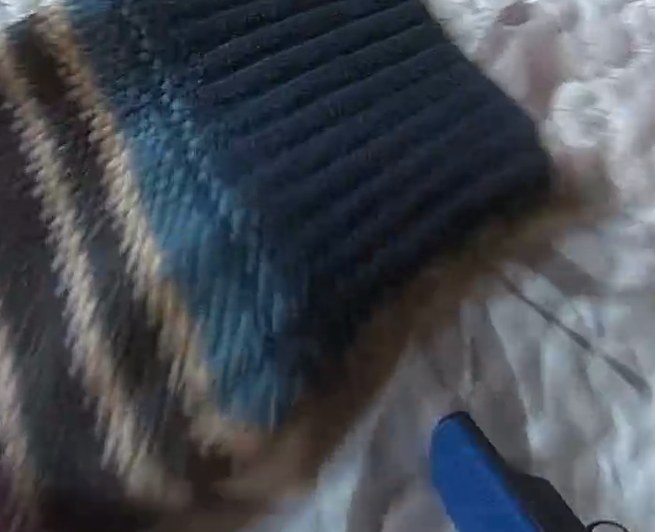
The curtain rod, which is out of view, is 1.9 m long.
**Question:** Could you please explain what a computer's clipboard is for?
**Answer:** It temporarily holds copied or cut content so that it can be pasted elsewhere.

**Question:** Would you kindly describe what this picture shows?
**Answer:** A blurry close-up shows a striped knitted item with a dark ribbed edge lying on pale, textured fabric, with a blue-tipped gripper finger near the bottom.

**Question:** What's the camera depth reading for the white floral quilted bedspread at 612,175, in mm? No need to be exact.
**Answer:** 132 mm

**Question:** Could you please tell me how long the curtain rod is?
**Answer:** The curtain rod is 1.9 m long.

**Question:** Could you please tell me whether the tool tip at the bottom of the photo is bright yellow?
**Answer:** No, it's blue.

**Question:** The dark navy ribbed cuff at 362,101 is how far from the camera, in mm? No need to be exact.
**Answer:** 122 mm

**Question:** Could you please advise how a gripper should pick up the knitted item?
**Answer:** Pinch a thick fold of the fabric gently and lift slowly so the knit doesn't snag or stretch.

